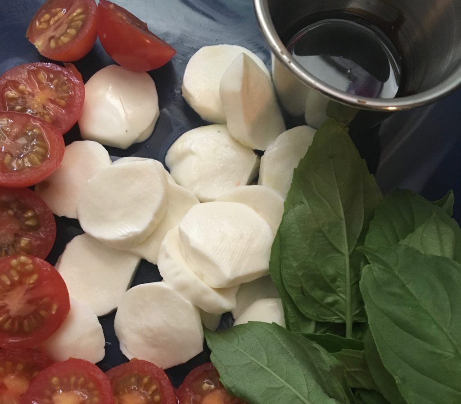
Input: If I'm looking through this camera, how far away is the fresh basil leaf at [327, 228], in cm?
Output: Approximately 24 cm.
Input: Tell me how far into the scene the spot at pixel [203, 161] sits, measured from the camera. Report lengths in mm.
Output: Around 259 mm.
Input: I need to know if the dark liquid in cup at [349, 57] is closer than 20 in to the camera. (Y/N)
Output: Y
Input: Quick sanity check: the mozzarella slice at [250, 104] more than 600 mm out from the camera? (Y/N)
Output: N
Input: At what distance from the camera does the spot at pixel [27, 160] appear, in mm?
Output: It's roughly 243 mm from the lens.
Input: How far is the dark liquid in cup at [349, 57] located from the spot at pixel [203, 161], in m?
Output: Roughly 0.07 m.
